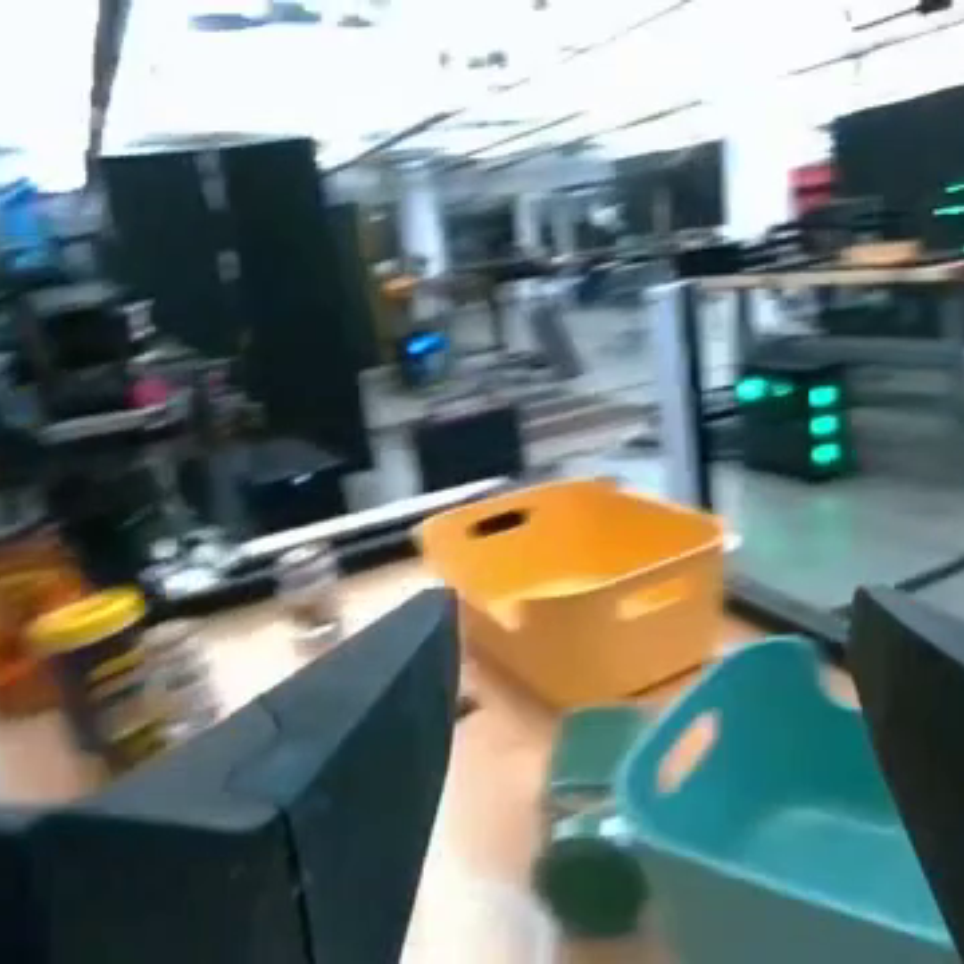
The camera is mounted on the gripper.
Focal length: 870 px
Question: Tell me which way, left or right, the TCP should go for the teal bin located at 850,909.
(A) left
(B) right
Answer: (B)

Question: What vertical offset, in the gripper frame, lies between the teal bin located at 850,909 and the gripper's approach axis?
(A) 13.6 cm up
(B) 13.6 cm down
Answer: (B)

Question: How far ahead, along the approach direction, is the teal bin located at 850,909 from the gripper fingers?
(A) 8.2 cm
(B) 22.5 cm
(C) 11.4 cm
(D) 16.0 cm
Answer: (A)

